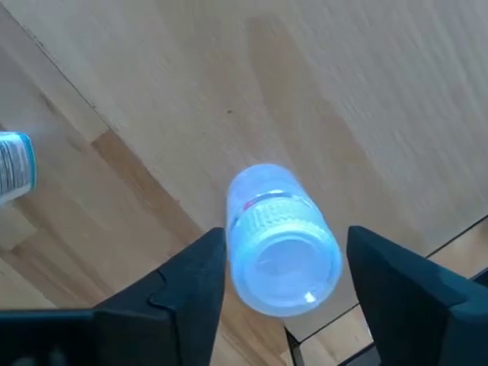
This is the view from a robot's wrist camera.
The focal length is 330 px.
Q: How far is the fingertip position from the shelf board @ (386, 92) in inches? A rough figure will do. Format: JSON
A: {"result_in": 3}
Q: i need the depth for the white cap
Report lengths in inches. A rough figure will do. Format: JSON
A: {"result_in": 3}
